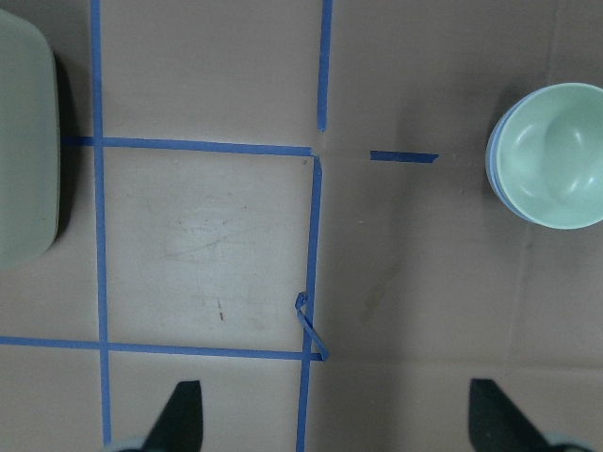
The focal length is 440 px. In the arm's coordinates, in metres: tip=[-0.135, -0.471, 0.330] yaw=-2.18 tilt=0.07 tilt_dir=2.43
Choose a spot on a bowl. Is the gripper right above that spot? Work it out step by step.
Bowl: at (545, 143)
Going straight down, the gripper lands at: (317, 226)
Gap right in the image ~ 0.241 m
Gap up in the image ~ 0.089 m
Image right, in the arm's axes = (cos(yaw), sin(yaw)) = (cos(-2.18), sin(-2.18)) = (-0.572, -0.820)
Image up, in the arm's axes = (-sin(yaw), cos(yaw)) = (0.820, -0.572)
Move = gap right * image right + gap up * image up = 0.241 * (-0.572, -0.820) + 0.089 * (0.820, -0.572) = (-0.065, -0.249) m
Target = tip + move = (-0.135, -0.471) + (-0.065, -0.249) = (-0.200, -0.720) m
Length of the move = sqrt((-0.065)**2 + (-0.249)**2) = 0.257 m
Lined up (within 0.02 m)? 0.257 >= 0.02, so no
